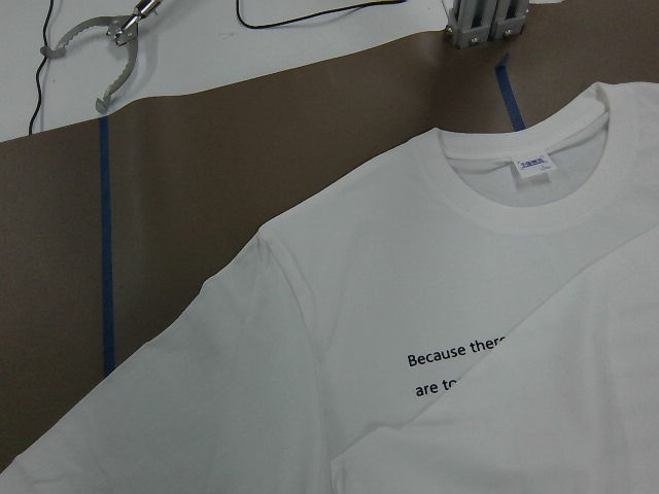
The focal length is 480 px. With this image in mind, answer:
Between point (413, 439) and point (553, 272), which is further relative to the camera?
point (553, 272)

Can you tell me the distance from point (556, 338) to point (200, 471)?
0.970 feet

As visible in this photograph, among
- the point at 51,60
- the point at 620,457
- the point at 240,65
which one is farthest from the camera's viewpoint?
the point at 51,60

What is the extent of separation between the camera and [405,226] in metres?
0.414

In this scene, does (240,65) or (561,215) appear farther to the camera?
(240,65)

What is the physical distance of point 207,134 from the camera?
0.475m

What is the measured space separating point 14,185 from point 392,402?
43.1cm

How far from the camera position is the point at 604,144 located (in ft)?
1.364

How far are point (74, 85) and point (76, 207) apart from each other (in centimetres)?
28.0

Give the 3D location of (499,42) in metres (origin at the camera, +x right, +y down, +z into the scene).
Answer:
(0.164, -0.197, 0.462)

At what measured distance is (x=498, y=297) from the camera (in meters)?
0.384

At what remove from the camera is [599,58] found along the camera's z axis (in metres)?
0.444

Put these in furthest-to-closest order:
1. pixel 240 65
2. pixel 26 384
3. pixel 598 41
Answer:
pixel 240 65
pixel 598 41
pixel 26 384

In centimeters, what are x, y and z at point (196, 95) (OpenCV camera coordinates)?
(-13.9, -15.6, 49.3)

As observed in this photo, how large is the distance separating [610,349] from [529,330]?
5.8cm

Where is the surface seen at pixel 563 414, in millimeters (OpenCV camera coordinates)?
(171, 124, 349)

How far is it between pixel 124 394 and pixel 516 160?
394 mm

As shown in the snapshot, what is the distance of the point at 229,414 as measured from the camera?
1.256 ft

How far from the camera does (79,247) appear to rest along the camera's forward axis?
0.453 meters

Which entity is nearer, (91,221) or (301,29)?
(91,221)

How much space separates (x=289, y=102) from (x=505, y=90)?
0.676 ft

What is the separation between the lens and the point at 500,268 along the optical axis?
39.2 centimetres

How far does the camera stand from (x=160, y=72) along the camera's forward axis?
2.115 ft
